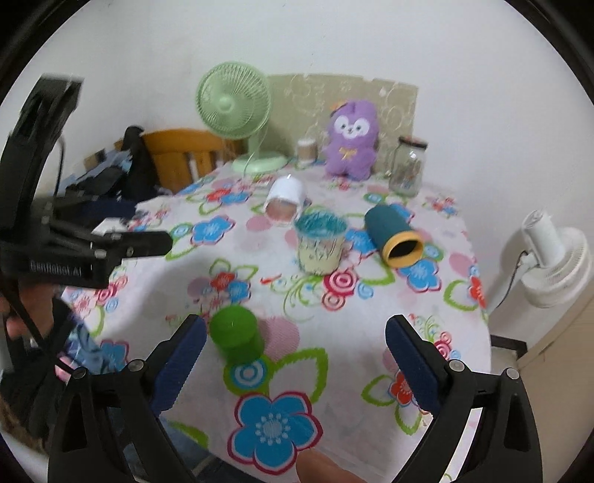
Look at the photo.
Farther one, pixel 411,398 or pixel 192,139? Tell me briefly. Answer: Pixel 192,139 lies farther out.
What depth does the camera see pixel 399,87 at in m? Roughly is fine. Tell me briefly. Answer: It's roughly 0.45 m from the lens.
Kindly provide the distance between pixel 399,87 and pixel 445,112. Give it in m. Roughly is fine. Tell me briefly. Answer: They're about 0.15 m apart.
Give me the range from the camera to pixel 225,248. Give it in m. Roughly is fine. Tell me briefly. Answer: About 0.37 m.
